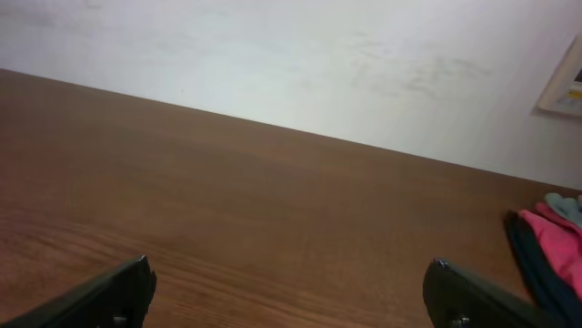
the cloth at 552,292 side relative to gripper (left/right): right
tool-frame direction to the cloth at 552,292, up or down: down
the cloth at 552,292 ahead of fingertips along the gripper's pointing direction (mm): 163
